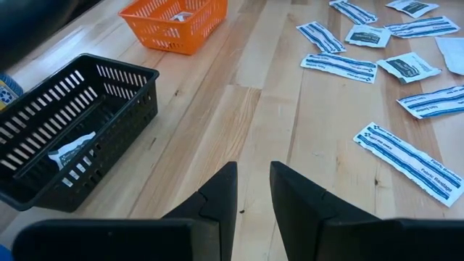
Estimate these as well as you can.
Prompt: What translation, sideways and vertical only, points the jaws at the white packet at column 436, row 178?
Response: right by 164 millimetres; down by 50 millimetres

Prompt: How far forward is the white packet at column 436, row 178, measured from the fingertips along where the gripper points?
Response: 79 millimetres

